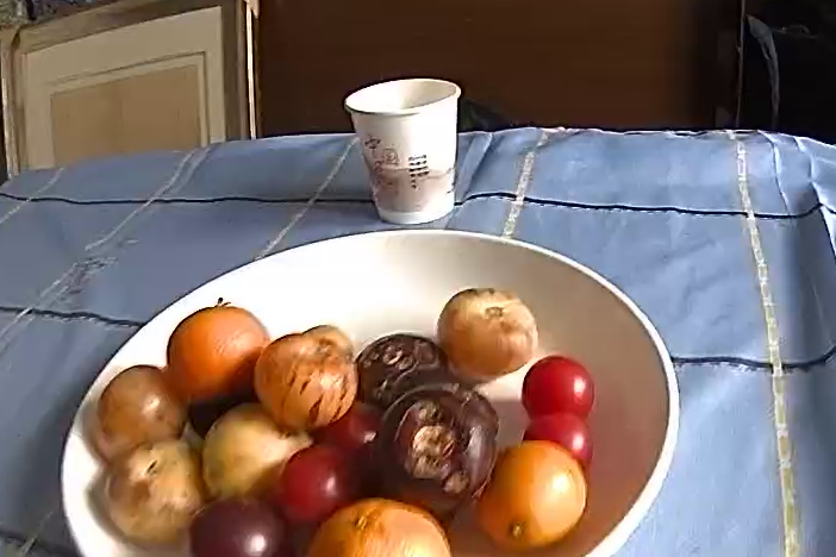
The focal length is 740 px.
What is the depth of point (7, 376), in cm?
38.2
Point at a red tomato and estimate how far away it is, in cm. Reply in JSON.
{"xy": [561, 383], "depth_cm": 29.3}
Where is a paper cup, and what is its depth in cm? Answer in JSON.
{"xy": [401, 120], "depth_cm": 43.2}
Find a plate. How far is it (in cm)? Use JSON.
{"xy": [382, 281], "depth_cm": 39.1}
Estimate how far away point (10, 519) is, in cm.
29.2
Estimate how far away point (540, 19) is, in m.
1.15
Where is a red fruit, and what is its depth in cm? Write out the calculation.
Pixel: (316, 486)
Edges: (278, 505), (352, 459)
Apparent span = sqrt((352 - 278)**2 + (505 - 459)**2) = 87 px
True span ~ 3.0 cm
Depth = focal length * true span / apparent span = 740 * 3.0 / 87 = 25.5 cm
